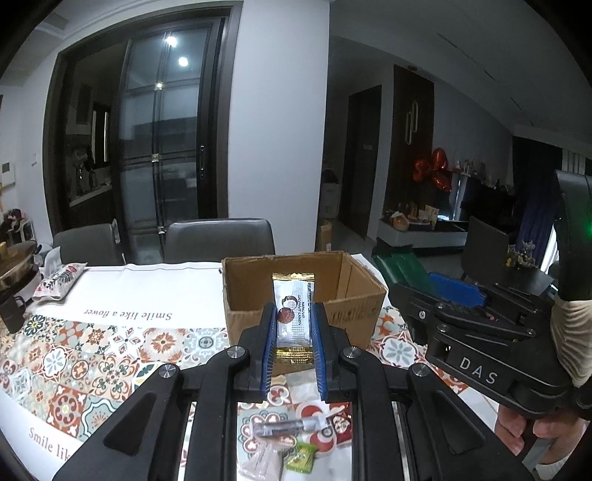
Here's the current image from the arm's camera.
the surface at <215, 79> camera depth ... 106.8 centimeters
the surface at <379, 237>–the surface at <128, 341> distance ... 264.2 centimeters
depth reading for the surface at <453, 372> ... 7.4 centimeters
spatial distance the surface at <182, 384> to the surface at <255, 347> ... 3.4 centimeters
extra depth of the surface at <379, 237> over the surface at <128, 341> ... 223.6 centimeters
farther item, the surface at <293, 290> vs the surface at <255, 347> ... the surface at <293, 290>
the surface at <182, 384> depth from viewpoint ... 6.4 centimeters
